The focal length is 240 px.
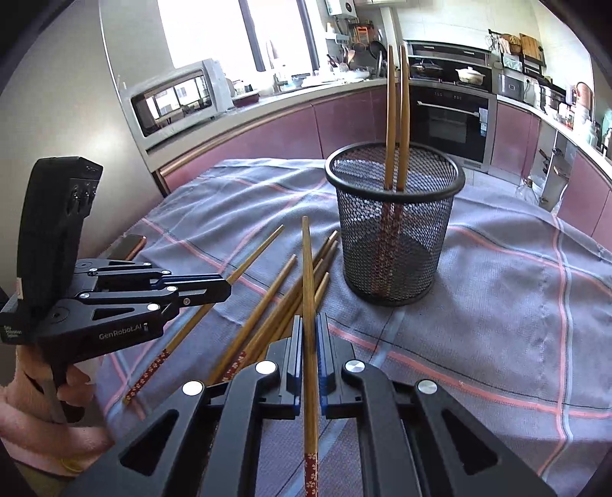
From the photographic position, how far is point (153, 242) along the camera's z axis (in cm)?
30.8

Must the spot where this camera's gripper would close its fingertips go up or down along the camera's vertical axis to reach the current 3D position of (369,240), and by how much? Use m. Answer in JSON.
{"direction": "up", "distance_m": 0.051}

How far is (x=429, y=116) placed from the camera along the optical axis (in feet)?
5.312

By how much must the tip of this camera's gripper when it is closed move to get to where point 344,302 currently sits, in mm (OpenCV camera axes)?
(28, -6, 53)

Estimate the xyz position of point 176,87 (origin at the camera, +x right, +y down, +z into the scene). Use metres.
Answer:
(-0.455, -0.614, 0.543)

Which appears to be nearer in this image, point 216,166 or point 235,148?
point 216,166

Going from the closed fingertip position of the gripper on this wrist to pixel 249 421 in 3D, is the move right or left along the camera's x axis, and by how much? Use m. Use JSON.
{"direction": "left", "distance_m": 0.017}

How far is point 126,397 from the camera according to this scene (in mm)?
139

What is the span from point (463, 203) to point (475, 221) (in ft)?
0.122

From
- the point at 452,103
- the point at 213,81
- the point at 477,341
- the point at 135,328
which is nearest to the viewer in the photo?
the point at 135,328

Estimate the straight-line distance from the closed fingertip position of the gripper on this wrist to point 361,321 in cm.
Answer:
5.4

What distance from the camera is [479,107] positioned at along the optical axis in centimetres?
123.7

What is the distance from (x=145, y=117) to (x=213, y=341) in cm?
81.2

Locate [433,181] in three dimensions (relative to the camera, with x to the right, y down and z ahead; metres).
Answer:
(0.092, -0.061, 0.146)

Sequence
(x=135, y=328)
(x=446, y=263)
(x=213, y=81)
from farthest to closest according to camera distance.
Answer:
(x=213, y=81) > (x=446, y=263) > (x=135, y=328)

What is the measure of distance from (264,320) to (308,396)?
8.7 centimetres

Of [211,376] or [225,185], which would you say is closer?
[211,376]

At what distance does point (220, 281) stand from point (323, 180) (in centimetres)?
22.1

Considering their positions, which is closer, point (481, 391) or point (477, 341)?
point (481, 391)

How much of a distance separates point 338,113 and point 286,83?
1.839 feet

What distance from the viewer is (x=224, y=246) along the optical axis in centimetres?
25.7

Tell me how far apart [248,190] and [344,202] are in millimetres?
242

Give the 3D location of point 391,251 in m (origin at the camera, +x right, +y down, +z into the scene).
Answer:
(0.052, -0.008, 0.137)

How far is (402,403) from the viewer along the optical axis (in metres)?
0.064

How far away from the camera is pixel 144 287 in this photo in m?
0.152

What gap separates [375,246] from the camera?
0.140 meters

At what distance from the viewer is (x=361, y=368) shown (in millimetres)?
78
